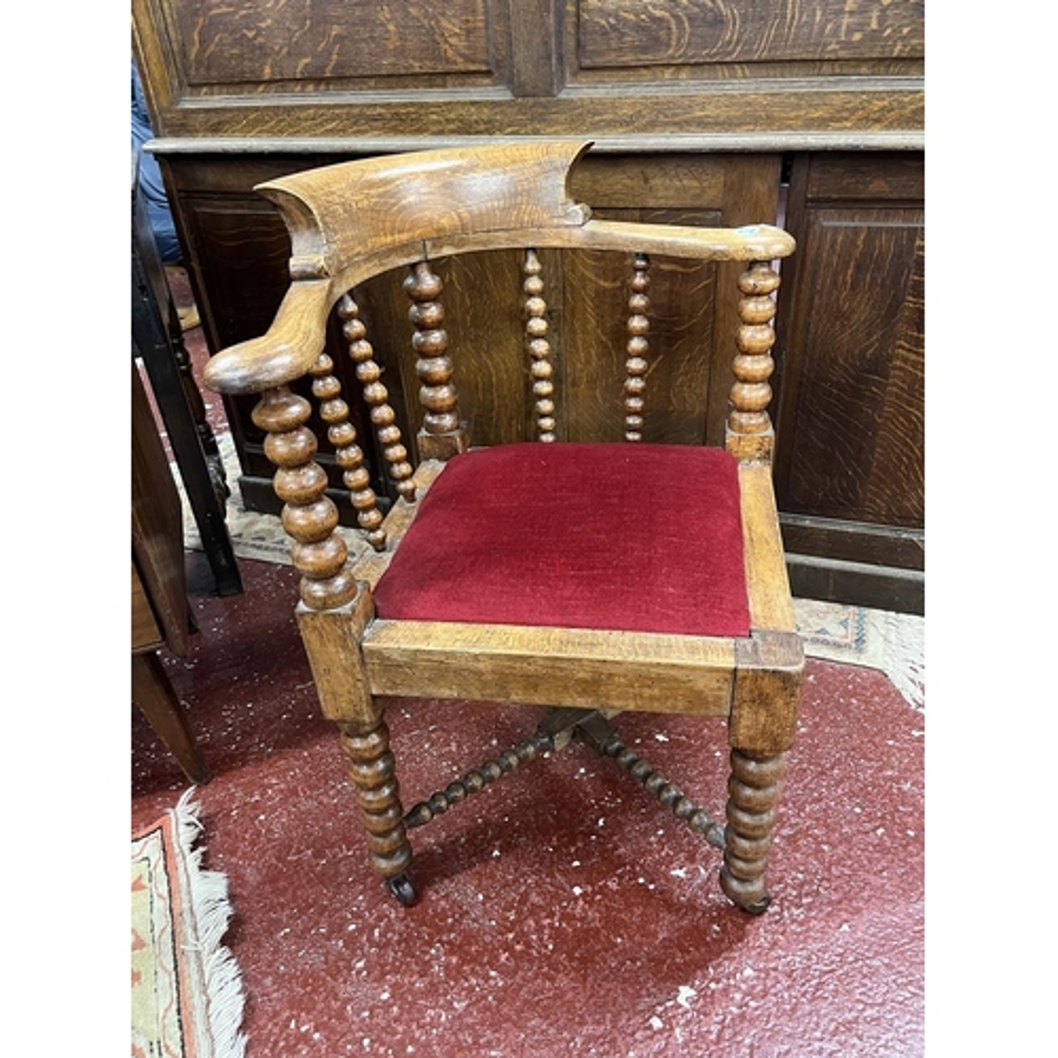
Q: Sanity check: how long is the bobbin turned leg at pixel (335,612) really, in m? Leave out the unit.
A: 0.59
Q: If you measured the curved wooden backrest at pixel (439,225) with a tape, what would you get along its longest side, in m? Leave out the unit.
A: 0.73
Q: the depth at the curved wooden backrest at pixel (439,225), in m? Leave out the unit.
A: 1.47
